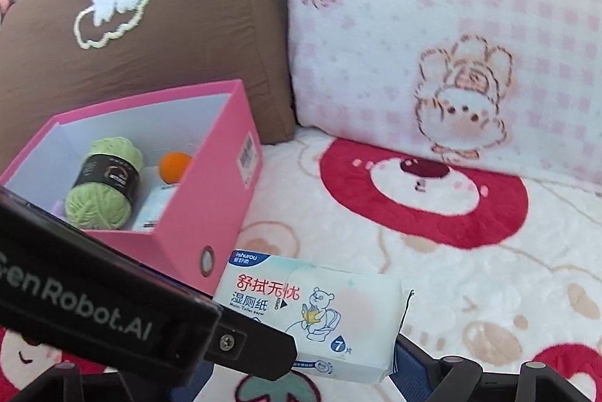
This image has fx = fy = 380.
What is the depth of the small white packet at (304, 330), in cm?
15.1
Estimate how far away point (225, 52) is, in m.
0.366
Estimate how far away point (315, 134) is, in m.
0.447
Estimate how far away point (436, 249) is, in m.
0.313
